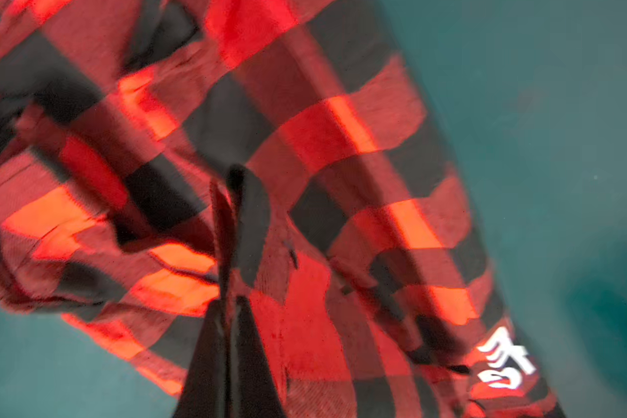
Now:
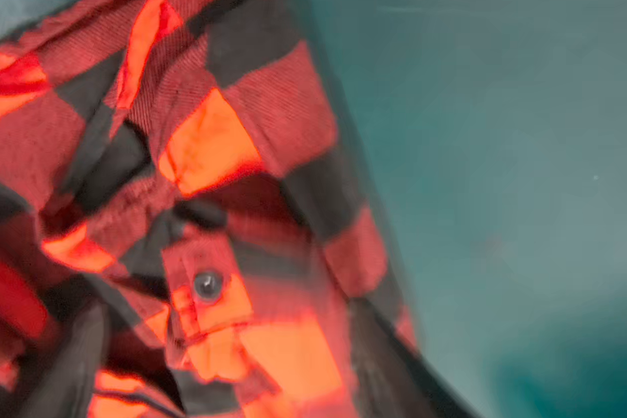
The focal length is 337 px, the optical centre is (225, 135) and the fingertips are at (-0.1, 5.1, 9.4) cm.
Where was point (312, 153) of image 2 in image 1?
out of view
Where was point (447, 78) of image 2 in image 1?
out of view
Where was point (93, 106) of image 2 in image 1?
out of view
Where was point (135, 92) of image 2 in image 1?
out of view
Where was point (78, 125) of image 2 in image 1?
[136, 1]
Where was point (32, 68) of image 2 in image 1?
out of view
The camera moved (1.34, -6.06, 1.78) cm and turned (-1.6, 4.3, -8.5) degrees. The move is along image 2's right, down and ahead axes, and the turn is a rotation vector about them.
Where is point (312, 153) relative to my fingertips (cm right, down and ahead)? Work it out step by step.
Same point in image 1: out of view, so can't triangulate
Depth by eye ~ 12.8 cm
Right of the camera = (x - centre x) * depth / focal length = (312 - 225) * 12.8 / 337 = 3.3 cm
Down from the camera = (y - centre y) * depth / focal length = (153 - 135) * 12.8 / 337 = 0.7 cm
From the fingertips = (right, down, depth) - fingertips = (3.3, 0.7, 12.8) - (-0.1, 5.1, 9.4) = (3.4, -4.4, 3.4) cm
Between the fingers? no
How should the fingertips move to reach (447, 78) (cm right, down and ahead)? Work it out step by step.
Same point in image 1: out of view, so can't triangulate
Depth by eye ~ 14.6 cm
Right of the camera ~ 9.6 cm
Down from the camera ~ -2.3 cm
From the fingertips = (right, down, depth) - fingertips = (9.6, -2.3, 14.6) - (-0.1, 5.1, 9.4) = (9.7, -7.4, 5.2) cm
Between the fingers? no
